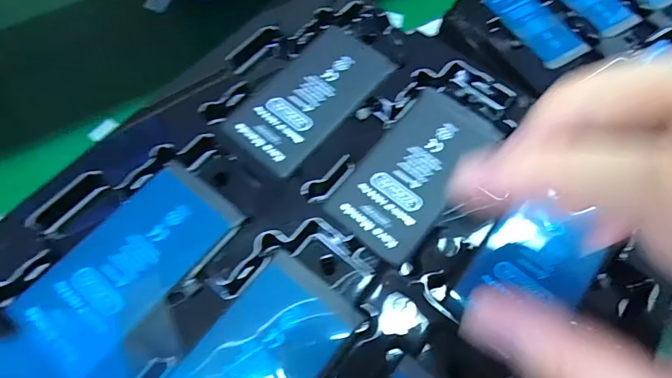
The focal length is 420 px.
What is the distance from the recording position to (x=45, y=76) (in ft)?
1.207

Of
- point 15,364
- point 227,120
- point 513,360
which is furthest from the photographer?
point 227,120

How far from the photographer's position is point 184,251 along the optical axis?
17.0cm

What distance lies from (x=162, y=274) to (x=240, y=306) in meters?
0.033

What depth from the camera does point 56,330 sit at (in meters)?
0.155

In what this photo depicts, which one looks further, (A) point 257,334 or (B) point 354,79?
(B) point 354,79

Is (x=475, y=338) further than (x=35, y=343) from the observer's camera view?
No

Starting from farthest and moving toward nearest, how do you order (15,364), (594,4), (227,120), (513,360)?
(594,4)
(227,120)
(15,364)
(513,360)

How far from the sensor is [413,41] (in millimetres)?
217

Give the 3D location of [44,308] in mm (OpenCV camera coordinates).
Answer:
(-110, 45, 159)

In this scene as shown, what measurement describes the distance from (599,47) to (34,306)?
0.398 metres

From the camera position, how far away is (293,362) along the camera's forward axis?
155mm

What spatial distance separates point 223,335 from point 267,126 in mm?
94

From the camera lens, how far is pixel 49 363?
150 mm

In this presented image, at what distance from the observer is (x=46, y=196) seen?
170mm

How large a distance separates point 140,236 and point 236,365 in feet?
0.214

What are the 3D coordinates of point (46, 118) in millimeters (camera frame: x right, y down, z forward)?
(-248, -60, 359)

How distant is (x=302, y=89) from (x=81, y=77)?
0.909ft

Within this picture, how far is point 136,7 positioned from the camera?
38.8 cm

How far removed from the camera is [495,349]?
119 millimetres

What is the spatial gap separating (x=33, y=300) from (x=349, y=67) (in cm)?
16.9

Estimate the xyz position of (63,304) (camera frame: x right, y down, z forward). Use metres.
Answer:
(-0.103, 0.044, 0.159)

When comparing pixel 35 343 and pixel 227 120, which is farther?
pixel 227 120
